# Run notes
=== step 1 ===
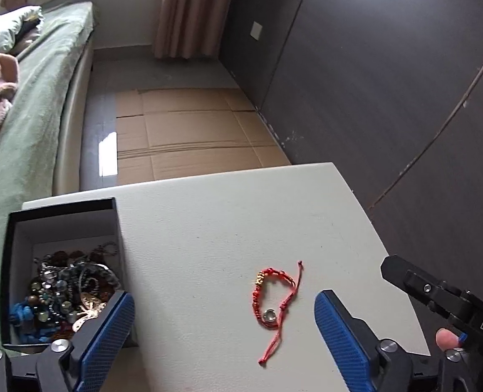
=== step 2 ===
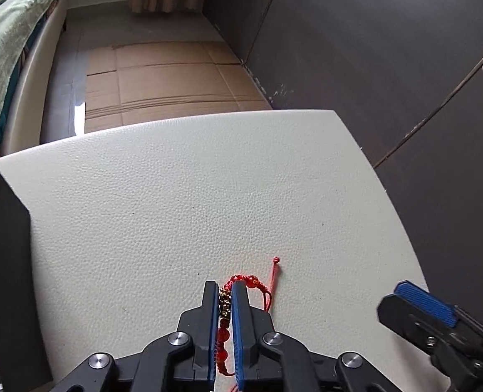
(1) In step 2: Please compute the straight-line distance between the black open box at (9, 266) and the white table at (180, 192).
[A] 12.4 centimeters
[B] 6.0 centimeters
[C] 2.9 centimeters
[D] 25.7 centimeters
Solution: A
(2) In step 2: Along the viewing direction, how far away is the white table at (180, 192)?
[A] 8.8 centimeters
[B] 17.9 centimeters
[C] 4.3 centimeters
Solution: B
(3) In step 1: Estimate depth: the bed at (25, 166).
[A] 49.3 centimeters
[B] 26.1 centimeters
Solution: B
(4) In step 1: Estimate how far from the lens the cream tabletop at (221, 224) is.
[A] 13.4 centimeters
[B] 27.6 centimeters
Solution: B
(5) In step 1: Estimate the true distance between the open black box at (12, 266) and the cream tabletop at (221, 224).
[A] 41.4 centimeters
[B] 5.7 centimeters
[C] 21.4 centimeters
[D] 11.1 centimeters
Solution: C
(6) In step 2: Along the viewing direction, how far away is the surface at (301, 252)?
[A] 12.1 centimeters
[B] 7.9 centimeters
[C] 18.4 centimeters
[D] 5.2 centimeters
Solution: C
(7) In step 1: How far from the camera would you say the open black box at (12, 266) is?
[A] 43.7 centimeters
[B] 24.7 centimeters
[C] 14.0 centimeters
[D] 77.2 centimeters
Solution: C
